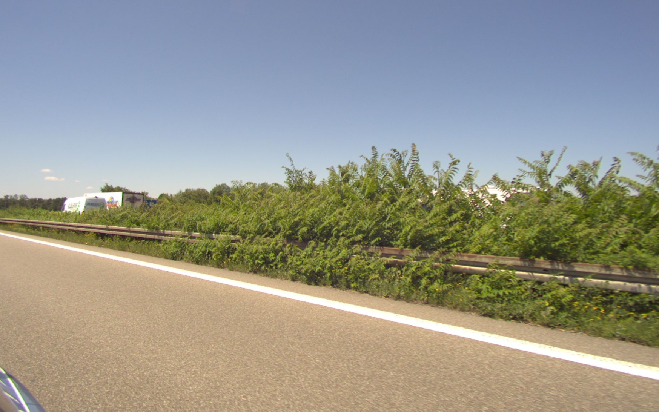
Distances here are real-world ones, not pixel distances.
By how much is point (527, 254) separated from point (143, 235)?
37.5 feet

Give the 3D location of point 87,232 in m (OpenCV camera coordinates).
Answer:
(-10.47, 1.10, 15.85)

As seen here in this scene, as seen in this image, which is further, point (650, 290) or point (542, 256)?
point (542, 256)

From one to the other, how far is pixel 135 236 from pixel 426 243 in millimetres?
10443

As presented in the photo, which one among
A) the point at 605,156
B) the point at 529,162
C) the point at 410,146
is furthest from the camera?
the point at 410,146

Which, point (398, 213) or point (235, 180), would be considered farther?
point (235, 180)

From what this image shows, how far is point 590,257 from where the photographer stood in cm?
492

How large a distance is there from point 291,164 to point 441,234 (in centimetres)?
489

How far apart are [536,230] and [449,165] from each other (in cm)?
225

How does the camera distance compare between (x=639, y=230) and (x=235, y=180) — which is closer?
(x=639, y=230)

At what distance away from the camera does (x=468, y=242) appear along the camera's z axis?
605 centimetres

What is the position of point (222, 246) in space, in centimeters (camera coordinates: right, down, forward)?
(-261, 96, 911)

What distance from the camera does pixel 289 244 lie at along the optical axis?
317 inches

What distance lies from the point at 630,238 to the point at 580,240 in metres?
0.57

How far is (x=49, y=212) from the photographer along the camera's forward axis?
81.9ft

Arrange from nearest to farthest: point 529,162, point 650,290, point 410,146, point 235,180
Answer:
point 650,290, point 529,162, point 410,146, point 235,180

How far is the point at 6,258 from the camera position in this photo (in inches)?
428

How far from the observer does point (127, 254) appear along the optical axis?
11470mm

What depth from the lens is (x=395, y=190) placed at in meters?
8.26

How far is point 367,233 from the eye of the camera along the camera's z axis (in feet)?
23.0

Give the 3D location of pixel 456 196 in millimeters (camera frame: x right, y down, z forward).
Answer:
(2521, -178, 7597)

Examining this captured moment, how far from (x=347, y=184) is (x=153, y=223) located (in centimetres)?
729

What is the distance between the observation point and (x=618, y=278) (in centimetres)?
466
